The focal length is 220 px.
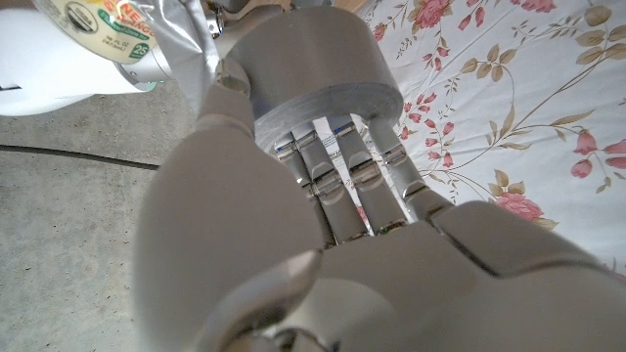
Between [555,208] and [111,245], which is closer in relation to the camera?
[555,208]

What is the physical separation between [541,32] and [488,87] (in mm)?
78

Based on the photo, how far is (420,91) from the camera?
45.1cm

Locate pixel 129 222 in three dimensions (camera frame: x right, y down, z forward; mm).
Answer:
(-513, 109, 627)

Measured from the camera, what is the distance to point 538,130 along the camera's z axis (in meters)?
0.314

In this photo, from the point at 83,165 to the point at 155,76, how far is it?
1.784 feet

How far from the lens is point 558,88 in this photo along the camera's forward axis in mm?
295

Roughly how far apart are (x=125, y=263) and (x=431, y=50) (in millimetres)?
907

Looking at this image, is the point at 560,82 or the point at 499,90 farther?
the point at 499,90

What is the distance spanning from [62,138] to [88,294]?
377mm

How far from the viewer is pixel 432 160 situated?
442 millimetres

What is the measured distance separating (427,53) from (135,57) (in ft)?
1.568

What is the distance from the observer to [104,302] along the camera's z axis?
591 millimetres

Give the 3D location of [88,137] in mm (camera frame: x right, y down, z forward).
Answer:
(-588, -108, 584)

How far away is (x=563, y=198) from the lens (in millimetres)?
298

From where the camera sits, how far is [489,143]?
0.362 metres

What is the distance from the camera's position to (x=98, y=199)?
58.3 cm

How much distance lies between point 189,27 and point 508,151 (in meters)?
0.454

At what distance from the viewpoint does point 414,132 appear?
0.470 metres

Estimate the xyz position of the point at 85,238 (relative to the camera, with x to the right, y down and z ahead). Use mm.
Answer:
(-579, 136, 567)

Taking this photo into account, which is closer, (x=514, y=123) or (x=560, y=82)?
(x=560, y=82)

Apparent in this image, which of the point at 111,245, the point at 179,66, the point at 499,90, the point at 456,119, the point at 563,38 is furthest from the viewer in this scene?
the point at 111,245

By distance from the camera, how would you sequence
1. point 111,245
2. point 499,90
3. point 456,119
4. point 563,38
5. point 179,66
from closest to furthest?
point 179,66 < point 563,38 < point 499,90 < point 456,119 < point 111,245
